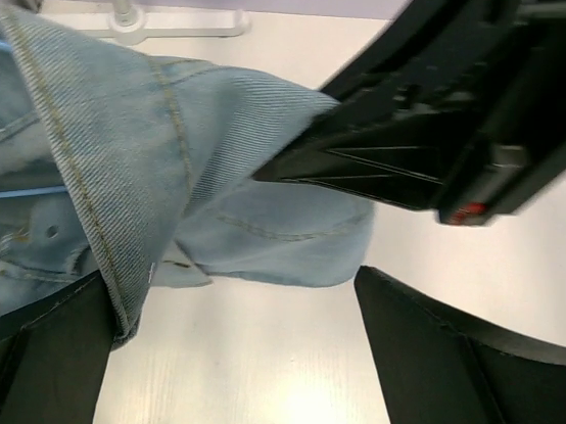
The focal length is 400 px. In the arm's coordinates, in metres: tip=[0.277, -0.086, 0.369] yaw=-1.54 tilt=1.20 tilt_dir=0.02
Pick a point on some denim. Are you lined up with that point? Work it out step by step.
Denim: at (124, 150)
Where the gripper would land if it went straight down: (236, 338)
Gap right in the picture ≈ -0.038 m
Gap up in the picture ≈ 0.032 m
Picture right, in the arm's axes = (cos(yaw), sin(yaw)) = (cos(-1.54), sin(-1.54)) = (0.031, -1.000)
Picture up, in the arm's axes = (-sin(yaw), cos(yaw)) = (1.000, 0.031)
Move = gap right * picture right + gap up * picture up = -0.038 * (0.031, -1.000) + 0.032 * (1.000, 0.031) = (0.031, 0.039) m
New position = tip + move = (0.277, -0.086) + (0.031, 0.039) = (0.308, -0.047) m
Length of the move = sqrt(0.031^2 + 0.039^2) = 0.050 m
Lined up (within 0.02 m)? 0.050 >= 0.02, so no
